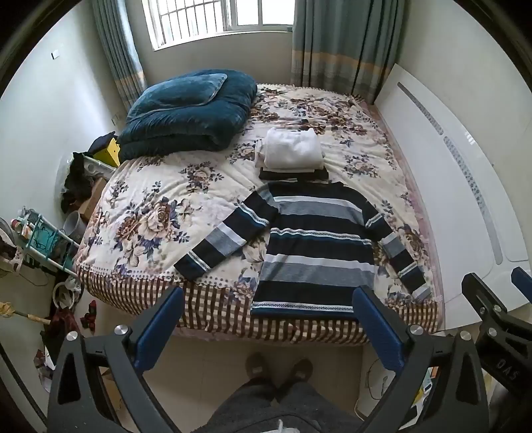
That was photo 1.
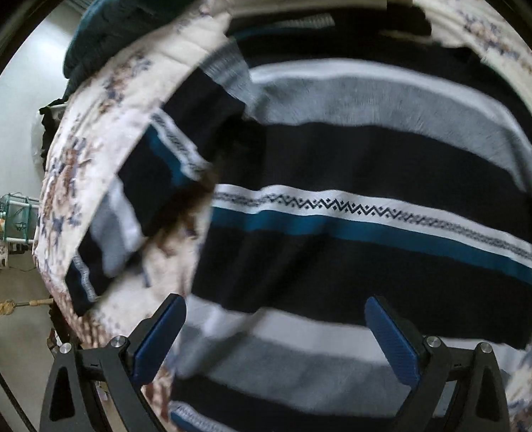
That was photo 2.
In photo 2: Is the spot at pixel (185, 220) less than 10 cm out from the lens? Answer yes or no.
No.
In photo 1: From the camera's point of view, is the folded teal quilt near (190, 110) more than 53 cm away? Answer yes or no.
Yes.
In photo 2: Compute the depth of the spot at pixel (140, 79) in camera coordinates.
It's roughly 35.0 cm from the lens.
